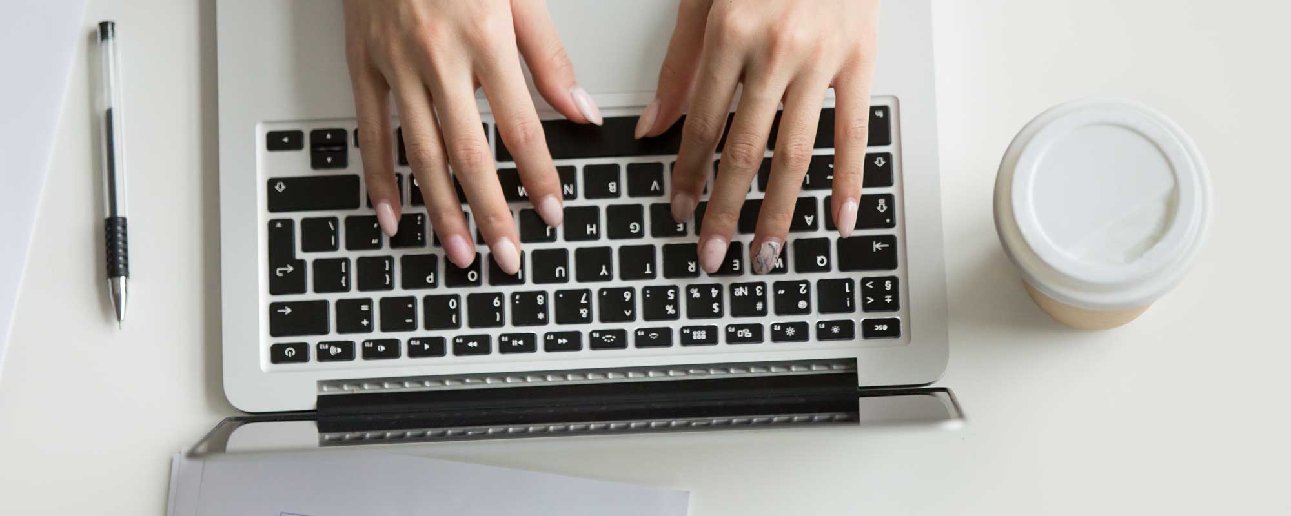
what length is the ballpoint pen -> Approximately 5.6 inches
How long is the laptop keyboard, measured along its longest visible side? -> Approximately 11.0 inches
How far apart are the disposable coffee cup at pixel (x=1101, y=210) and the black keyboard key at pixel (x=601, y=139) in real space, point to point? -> Approximately 8.0 inches
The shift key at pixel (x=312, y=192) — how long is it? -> Approximately 1.6 inches
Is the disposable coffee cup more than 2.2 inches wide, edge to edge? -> Yep
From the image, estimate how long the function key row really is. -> Approximately 10.7 inches
